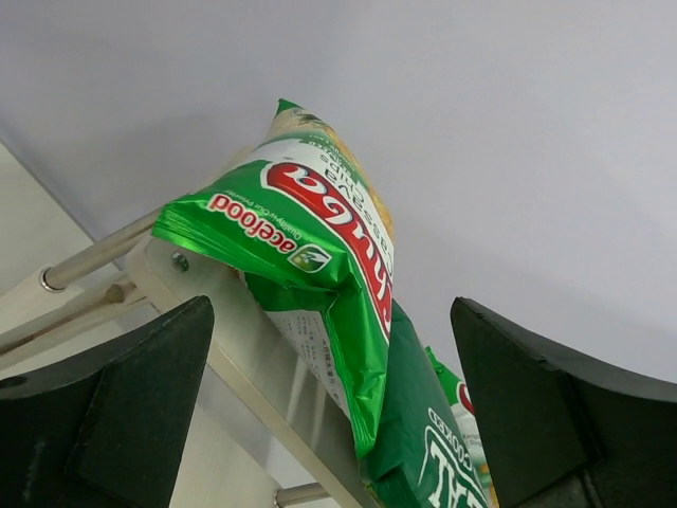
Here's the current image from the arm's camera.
Camera view: the bag at (297, 219) left or right of the gripper? Answer: left
How far forward is the bag at (297, 219), measured from the fingertips along where the gripper points? Answer: 0.057 m from the fingertips.
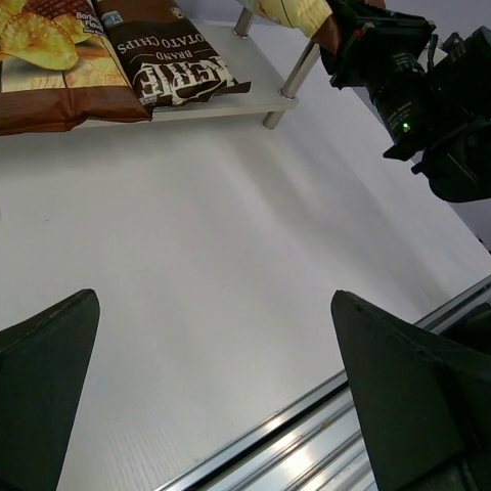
Camera view: the bag at (50, 74) left or right of the gripper? Answer: left
How far forward is the bag at (50, 74), measured from the fingertips along where the gripper points? Answer: 0.309 m from the fingertips.
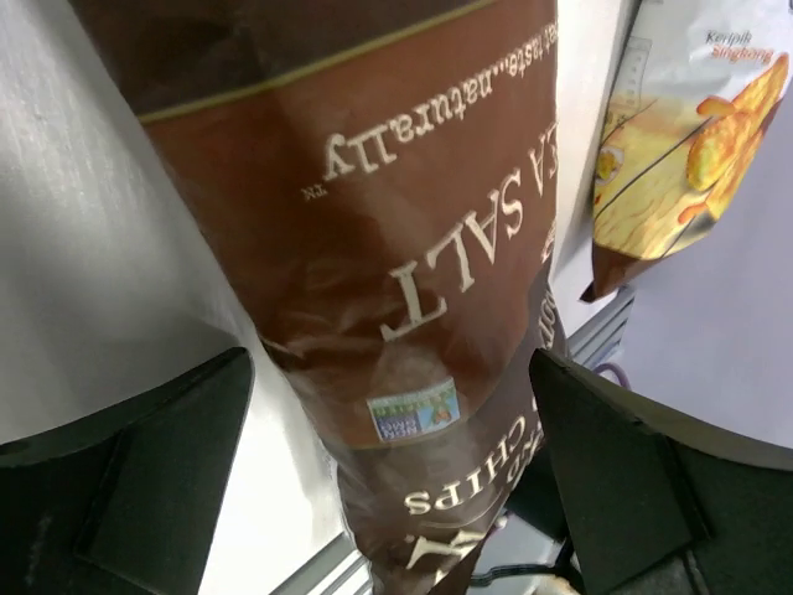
Camera view: the bag at (703, 77) left or right of the gripper? Answer: right
How far forward is the bag at (703, 77), measured from the fingertips along where the gripper points? Answer: 0.180 m from the fingertips.
